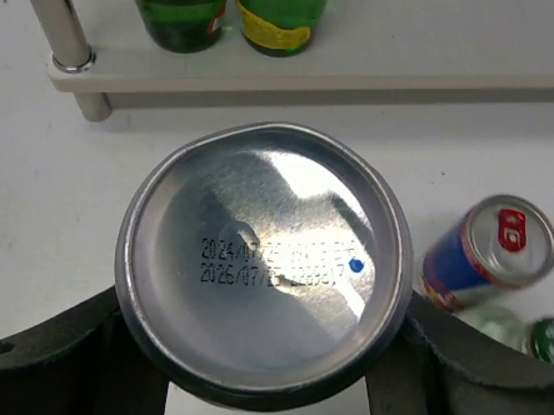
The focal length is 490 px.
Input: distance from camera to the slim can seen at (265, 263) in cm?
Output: 9.1 cm
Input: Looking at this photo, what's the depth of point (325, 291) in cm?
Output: 8.8 cm
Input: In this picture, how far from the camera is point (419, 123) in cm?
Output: 44.3 cm
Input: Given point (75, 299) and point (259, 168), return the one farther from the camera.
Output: point (75, 299)
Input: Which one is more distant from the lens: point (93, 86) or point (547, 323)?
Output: point (93, 86)
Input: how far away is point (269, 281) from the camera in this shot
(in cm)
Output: 8.9 cm
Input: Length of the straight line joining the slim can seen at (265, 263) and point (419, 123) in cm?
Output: 38.7 cm
